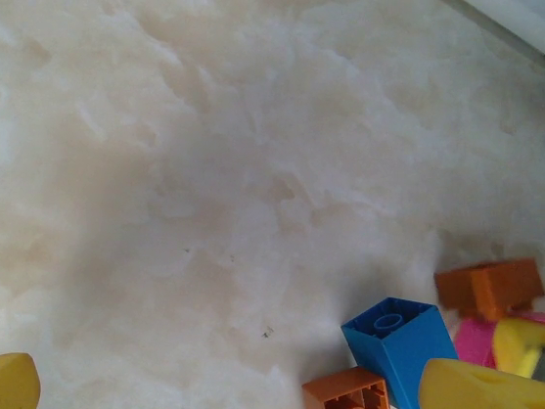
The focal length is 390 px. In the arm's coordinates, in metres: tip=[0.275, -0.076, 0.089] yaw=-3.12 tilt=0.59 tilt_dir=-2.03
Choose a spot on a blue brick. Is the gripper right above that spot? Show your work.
Blue brick: at (397, 351)
Going straight down, the gripper lands at: (175, 324)
Gap right in the picture ~ 0.088 m
Gap up in the picture ~ -0.010 m
Picture right, in the arm's axes = (cos(yaw), sin(yaw)) = (cos(-3.12), sin(-3.12)) = (-1.000, -0.022)
Picture up, in the arm's axes = (-sin(yaw), cos(yaw)) = (0.022, -1.000)
Move = gap right * picture right + gap up * picture up = 0.088 * (-1.000, -0.022) + (-0.010) * (0.022, -1.000) = (-0.088, 0.008) m
Goal = tip + move = (0.275, -0.076) + (-0.088, 0.008) = (0.187, -0.068) m
Length of the move = sqrt((-0.088)**2 + 0.008**2) = 0.088 m
Lined up (within 0.02 m)? 0.088 >= 0.02, so no
